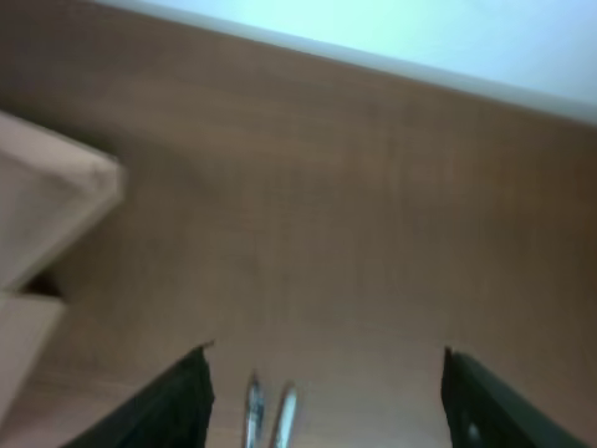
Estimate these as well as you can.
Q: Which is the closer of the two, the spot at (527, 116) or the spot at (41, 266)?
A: The spot at (41, 266).
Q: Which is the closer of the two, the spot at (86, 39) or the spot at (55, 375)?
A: The spot at (55, 375).
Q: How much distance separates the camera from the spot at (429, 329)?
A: ~417 mm.
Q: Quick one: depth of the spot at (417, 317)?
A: ~418 mm.
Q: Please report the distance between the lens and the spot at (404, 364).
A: ~406 mm.
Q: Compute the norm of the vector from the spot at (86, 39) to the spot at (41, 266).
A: ~248 mm.
